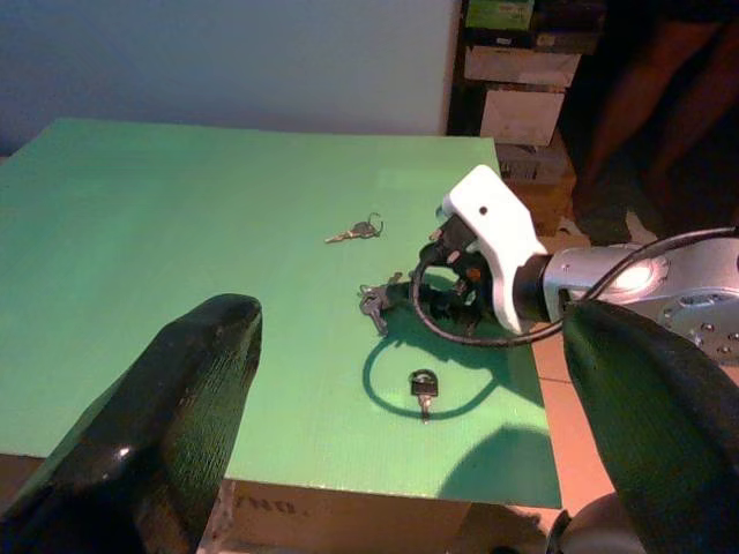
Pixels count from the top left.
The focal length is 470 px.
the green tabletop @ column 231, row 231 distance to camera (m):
0.48
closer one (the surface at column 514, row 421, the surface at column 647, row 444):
surface at column 647, row 444
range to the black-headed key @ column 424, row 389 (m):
0.36
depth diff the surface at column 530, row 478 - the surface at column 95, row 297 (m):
-0.09
